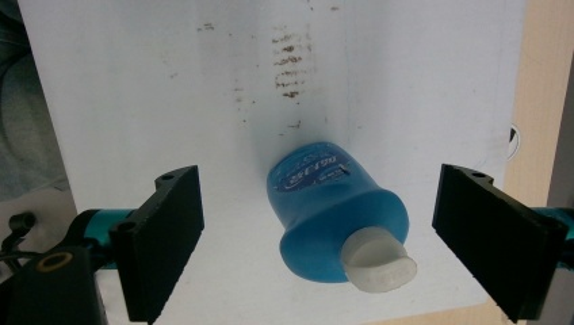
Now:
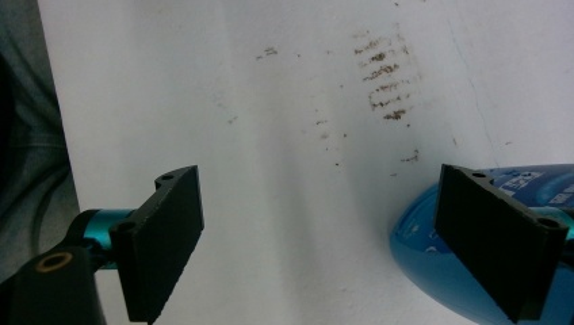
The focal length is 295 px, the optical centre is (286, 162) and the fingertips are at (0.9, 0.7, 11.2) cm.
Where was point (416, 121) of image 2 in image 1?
[304, 101]
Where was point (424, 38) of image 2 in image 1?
[325, 41]
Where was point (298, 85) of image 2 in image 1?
[226, 58]
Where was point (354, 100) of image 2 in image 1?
[264, 78]
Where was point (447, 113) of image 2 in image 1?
[326, 99]
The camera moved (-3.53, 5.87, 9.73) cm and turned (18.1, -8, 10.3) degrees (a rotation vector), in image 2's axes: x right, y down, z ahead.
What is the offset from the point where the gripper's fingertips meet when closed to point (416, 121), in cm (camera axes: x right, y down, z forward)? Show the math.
Same point in image 1: (304, 101)
Lens distortion: small
Corrected for the turn = (304, 101) rotated by (-18.1, 8, -10.3) degrees = (343, 189)
Disparity in x = 343 − 416 = -73 px
Pixels from centre = 343 − 286 = 57 px
Depth = (focal length × move right − pixels from centre × move ahead) / disparity = (295 × (-3.53) − 57 × 9.73) / (-73) = (-1041.35 − 554.61) / (-73) = -1595.96 / (-73) = 21.9 cm
Right of the camera = (x − centre x) × depth / focal length = (416 − 286) × 21.9 / 295 = 9.7 cm
Down from the camera = (y − centre y) × depth / focal length = (121 − 162) × 21.9 / 295 = -3.0 cm
Offset = (right, down, depth) − fingertips = (9.7, -3.0, 21.9) − (0.9, 0.7, 11.2) = (8.8, -3.7, 10.7) cm
Would closing now pinch that exact spot? no
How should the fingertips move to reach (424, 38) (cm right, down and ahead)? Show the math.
Same point in image 1: (325, 41)
Lens distortion: small
Corrected for the turn = (325, 41) rotated by (-18.1, 8, -10.3) degrees = (350, 130)
Disparity in y = 130 − 38 = 92 px
Pixels from centre = 130 − 162 = -32 px
Depth = (focal length × move down − pixels from centre × move ahead) / disparity = (295 × 5.87 − (-32) × 9.73) / 92 = (1731.65 − (-311.36)) / 92 = 2043.01 / 92 = 22.2 cm
Right of the camera = (x − centre x) × depth / focal length = (424 − 286) × 22.2 / 295 = 10.4 cm
Down from the camera = (y − centre y) × depth / focal length = (38 − 162) × 22.2 / 295 = -9.3 cm
Offset = (right, down, depth) − fingertips = (10.4, -9.3, 22.2) − (0.9, 0.7, 11.2) = (9.5, -10.0, 11.0) cm
Would closing now pinch that exact spot? no
